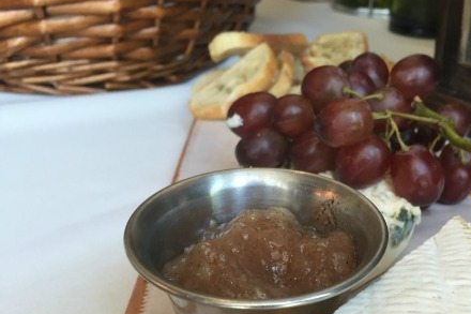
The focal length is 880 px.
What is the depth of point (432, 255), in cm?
27.8
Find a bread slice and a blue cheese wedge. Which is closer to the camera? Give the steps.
Bread slice: pixel (254, 40), depth ≈ 46.7 cm
Blue cheese wedge: pixel (393, 219), depth ≈ 31.5 cm
Comparison: 31.5 < 46.7
Answer: blue cheese wedge
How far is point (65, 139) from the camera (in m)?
0.411
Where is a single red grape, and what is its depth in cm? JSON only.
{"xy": [416, 176], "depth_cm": 32.6}
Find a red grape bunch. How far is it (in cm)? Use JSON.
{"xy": [364, 130], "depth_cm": 32.6}
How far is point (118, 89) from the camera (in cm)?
45.6
